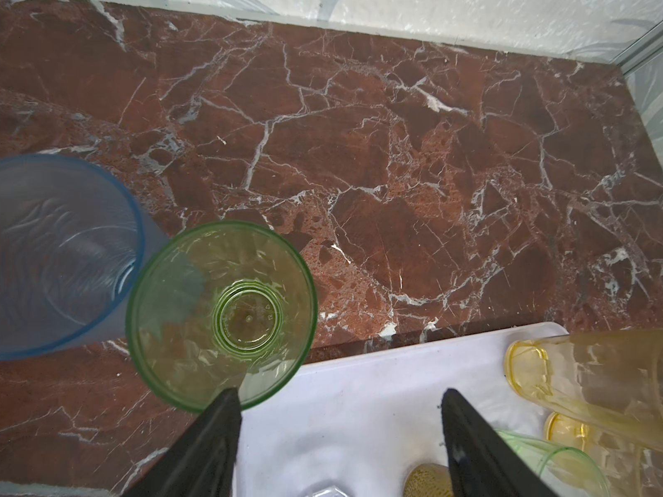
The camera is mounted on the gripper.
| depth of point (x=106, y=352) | 23.7 centimeters. |
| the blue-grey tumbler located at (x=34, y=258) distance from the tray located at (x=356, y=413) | 25.7 centimeters. |
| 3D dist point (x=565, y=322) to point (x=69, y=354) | 51.6 centimeters. |
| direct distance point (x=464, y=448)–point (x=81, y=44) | 43.7 centimeters. |
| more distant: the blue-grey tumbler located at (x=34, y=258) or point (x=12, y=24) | Point (x=12, y=24). |
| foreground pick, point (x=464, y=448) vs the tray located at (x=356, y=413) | Point (x=464, y=448). |
